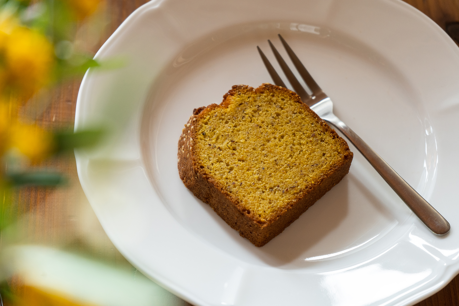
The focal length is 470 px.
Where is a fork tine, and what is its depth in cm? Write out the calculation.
Position in the image: (289, 75)
Endpoints: (267, 40), (306, 100)
Apparent size = √((306 − 267)² + (100 − 40)²) = 72 px
Real size ≈ 4.0 cm
Depth = focal length × real size ÷ apparent size = 470 × 4.0 ÷ 72 = 26.1 cm
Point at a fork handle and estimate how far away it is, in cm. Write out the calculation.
Position in the image: (394, 180)
Endpoints: (328, 114), (446, 233)
Apparent size = √((446 − 328)² + (233 − 114)²) = 168 px
Real size ≈ 8.3 cm
Depth = focal length × real size ÷ apparent size = 470 × 8.3 ÷ 168 = 23.2 cm
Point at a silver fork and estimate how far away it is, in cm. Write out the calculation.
Position in the image: (361, 145)
Endpoints: (258, 46), (445, 233)
Apparent size = √((445 − 258)² + (233 − 46)²) = 264 px
Real size ≈ 13.5 cm
Depth = focal length × real size ÷ apparent size = 470 × 13.5 ÷ 264 = 24.0 cm
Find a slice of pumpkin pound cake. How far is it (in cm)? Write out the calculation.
Position in the image: (260, 159)
Endpoints: (178, 152), (349, 166)
Apparent size = √((349 − 178)² + (166 − 152)²) = 172 px
Real size ≈ 8.5 cm
Depth = focal length × real size ÷ apparent size = 470 × 8.5 ÷ 172 = 23.2 cm
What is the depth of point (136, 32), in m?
0.250
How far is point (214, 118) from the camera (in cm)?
23.9
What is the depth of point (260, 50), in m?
0.267
